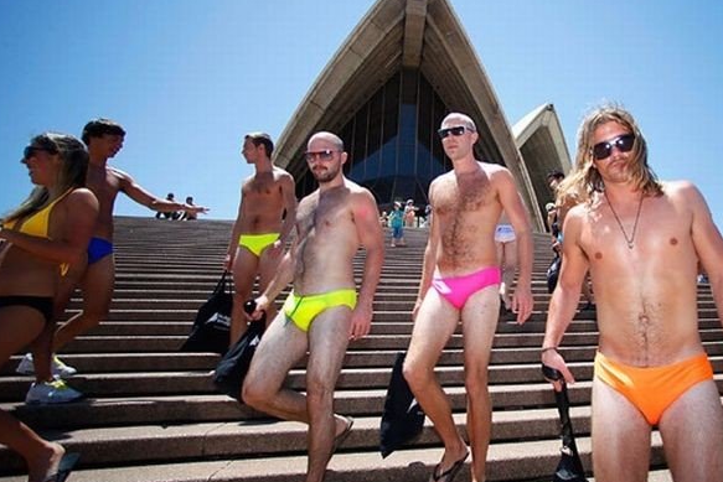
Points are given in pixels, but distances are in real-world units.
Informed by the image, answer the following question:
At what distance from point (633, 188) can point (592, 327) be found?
405cm

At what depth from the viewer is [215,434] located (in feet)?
9.80

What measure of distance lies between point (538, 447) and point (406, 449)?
38.0 inches

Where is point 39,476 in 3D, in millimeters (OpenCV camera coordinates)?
(-1704, 1248, 2358)

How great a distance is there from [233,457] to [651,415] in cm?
254

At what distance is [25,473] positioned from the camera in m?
2.75

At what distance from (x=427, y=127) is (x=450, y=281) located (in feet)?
100

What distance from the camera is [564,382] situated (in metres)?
1.85

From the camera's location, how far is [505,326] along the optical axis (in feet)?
17.3

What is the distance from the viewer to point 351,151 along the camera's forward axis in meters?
30.9

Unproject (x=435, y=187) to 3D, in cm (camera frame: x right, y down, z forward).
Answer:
(56, -40, 311)

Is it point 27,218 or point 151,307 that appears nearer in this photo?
point 27,218

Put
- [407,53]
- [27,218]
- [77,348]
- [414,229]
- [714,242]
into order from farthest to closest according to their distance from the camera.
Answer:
[407,53] > [414,229] > [77,348] > [27,218] > [714,242]

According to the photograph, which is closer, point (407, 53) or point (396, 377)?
point (396, 377)

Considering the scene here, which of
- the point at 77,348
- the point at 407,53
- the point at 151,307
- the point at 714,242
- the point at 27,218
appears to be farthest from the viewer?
the point at 407,53

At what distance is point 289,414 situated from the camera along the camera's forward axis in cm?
255

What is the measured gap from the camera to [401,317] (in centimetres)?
568

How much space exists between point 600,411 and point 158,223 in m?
13.7

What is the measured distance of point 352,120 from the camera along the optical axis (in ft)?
104

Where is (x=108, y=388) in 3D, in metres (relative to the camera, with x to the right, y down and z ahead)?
(-2.10, 1.22, 3.66)

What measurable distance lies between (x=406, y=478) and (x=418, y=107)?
3126 centimetres

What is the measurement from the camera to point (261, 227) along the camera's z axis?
4224 millimetres

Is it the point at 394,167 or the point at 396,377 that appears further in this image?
the point at 394,167
